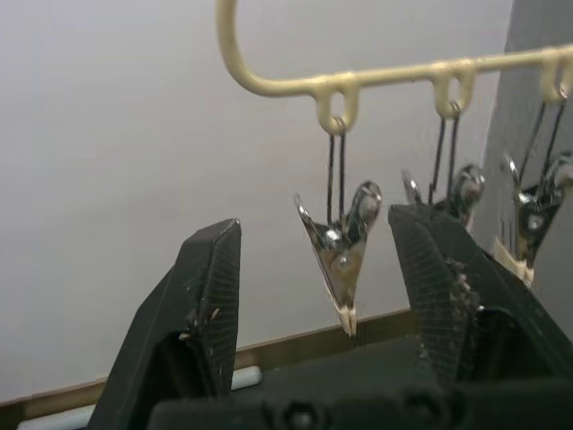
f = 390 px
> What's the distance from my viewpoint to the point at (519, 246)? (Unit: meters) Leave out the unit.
0.248
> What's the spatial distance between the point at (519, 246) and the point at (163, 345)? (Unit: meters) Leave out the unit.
0.249
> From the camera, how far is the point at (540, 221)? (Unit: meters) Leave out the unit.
0.237
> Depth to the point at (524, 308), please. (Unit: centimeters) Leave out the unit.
6.5
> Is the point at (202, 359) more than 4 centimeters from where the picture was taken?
Yes.
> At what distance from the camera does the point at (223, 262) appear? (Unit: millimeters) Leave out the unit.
85
